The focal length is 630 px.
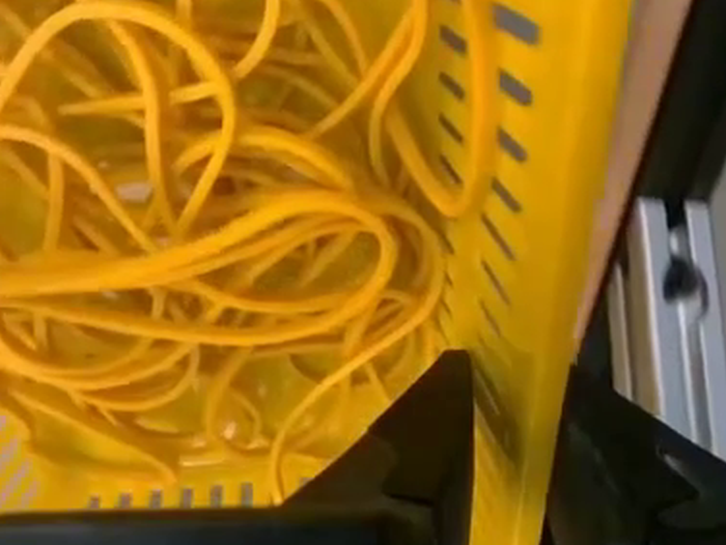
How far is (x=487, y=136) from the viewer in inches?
3.39

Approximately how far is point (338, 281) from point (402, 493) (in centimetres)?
7.1

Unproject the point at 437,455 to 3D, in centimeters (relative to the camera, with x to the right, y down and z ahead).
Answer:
(0.8, 2.0, 6.8)

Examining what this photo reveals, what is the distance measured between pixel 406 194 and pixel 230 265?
0.037 metres

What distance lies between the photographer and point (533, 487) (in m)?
0.082

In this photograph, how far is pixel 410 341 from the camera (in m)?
0.130

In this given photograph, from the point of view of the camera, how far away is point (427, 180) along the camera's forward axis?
0.107 metres

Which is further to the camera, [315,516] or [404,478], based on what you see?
[404,478]

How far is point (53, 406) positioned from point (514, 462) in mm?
105

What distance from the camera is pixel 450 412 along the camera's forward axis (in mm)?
80

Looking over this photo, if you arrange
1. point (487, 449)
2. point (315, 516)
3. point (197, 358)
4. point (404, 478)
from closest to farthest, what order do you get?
point (315, 516) → point (404, 478) → point (487, 449) → point (197, 358)

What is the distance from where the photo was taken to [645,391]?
0.144 m

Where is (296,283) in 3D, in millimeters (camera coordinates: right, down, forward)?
(-13, 2, 129)

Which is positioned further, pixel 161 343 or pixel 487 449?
pixel 161 343

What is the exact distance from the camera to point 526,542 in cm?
8.5

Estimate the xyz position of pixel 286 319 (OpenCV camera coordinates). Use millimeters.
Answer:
(-15, 9, 128)

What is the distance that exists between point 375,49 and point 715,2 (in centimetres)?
7.0

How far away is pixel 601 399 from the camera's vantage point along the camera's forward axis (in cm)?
8.1

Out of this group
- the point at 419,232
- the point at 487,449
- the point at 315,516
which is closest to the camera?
the point at 315,516

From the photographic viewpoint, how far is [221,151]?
4.32 inches

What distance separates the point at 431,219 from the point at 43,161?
0.073 metres

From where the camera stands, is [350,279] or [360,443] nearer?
[360,443]
